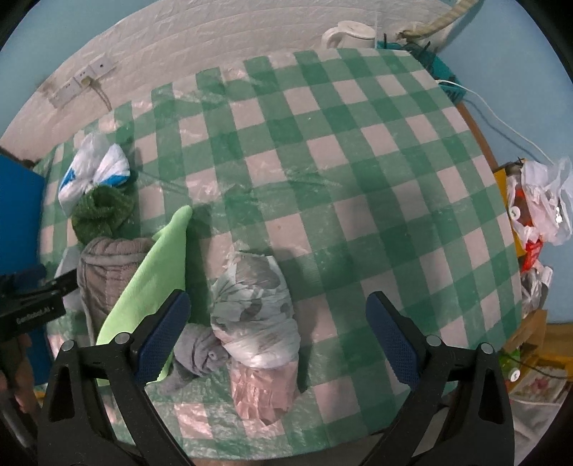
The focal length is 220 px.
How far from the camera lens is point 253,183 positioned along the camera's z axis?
0.191 meters

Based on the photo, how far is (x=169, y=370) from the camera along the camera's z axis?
0.120m

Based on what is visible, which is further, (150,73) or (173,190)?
(150,73)

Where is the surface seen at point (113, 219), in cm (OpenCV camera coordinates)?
(-16.5, -1.2, 17.9)

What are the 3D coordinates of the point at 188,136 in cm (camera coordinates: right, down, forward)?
(-9.2, -9.9, 20.2)

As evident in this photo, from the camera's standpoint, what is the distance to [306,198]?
7.31 inches

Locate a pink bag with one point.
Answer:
(263,386)

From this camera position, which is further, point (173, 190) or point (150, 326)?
point (173, 190)

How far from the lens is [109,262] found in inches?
4.75

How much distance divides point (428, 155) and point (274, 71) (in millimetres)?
191

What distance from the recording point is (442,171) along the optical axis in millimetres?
174

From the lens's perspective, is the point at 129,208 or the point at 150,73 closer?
the point at 129,208

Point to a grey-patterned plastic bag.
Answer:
(254, 305)

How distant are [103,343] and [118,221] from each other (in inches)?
5.10

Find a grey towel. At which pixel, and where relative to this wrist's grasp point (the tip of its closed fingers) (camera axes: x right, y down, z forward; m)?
(107,269), offset (-0.119, -0.011, -0.010)

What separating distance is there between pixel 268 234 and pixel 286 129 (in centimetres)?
10.6

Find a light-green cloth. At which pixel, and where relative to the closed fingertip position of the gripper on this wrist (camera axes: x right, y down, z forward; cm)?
(150, 280), offset (-8.3, -0.5, -0.4)

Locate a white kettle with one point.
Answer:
(351,32)

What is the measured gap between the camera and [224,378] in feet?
0.475

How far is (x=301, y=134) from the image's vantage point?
199mm

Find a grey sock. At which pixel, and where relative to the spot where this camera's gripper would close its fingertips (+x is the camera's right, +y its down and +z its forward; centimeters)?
(199, 354), offset (-5.1, 4.2, -0.8)

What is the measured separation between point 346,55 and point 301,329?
30.7 cm

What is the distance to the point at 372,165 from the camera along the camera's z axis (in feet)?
0.614
